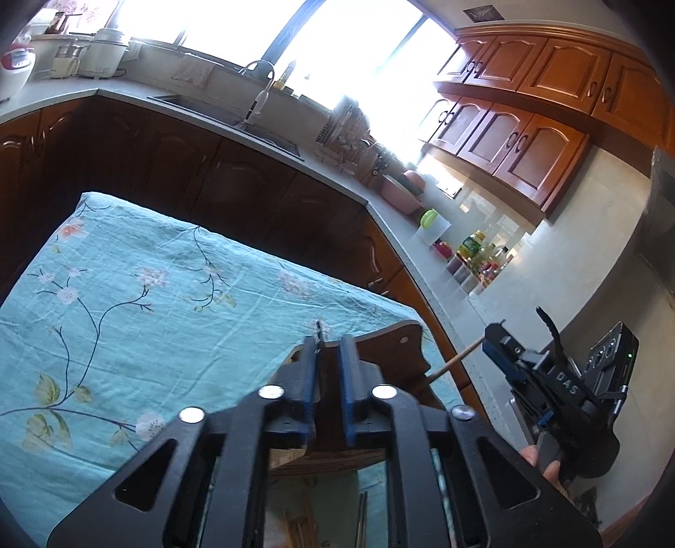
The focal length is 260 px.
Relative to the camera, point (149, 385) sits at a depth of 19 centimetres.
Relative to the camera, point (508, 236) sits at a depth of 102 centimetres.
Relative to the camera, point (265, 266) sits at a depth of 44 centimetres.
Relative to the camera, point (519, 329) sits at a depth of 68 centimetres.
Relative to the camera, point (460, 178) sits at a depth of 140 centimetres.
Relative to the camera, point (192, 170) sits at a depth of 93 centimetres.
